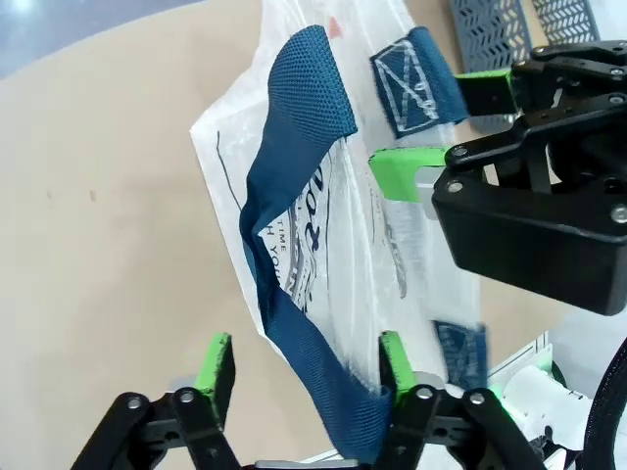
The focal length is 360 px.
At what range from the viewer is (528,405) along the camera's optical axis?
1.837ft

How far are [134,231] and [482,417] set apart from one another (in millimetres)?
356

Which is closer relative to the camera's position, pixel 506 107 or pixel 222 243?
pixel 506 107

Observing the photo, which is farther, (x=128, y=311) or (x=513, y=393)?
(x=513, y=393)

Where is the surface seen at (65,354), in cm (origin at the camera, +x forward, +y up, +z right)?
(33.3, -13.1, -27.9)

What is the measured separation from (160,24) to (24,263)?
30.9 centimetres

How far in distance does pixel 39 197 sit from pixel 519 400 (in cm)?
86.5

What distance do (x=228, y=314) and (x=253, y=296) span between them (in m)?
0.035

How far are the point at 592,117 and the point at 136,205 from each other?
0.377m

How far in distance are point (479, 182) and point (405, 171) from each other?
34mm

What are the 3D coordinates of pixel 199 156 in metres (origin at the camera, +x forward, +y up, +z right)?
(0.358, 0.091, -0.112)

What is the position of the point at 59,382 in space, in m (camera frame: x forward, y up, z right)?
(0.332, -0.168, -0.296)

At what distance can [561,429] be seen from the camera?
0.468m

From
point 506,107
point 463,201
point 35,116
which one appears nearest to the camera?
point 463,201

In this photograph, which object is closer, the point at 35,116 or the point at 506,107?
the point at 506,107

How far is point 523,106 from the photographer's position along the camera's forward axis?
15.6 centimetres

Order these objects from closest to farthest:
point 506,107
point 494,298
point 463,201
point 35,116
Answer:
point 463,201
point 506,107
point 35,116
point 494,298

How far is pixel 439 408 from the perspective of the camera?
93 millimetres

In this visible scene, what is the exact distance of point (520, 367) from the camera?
2.071ft

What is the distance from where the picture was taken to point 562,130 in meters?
0.088

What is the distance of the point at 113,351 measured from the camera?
0.351 metres

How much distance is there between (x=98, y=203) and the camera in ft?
1.091

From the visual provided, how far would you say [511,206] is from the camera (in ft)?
0.285
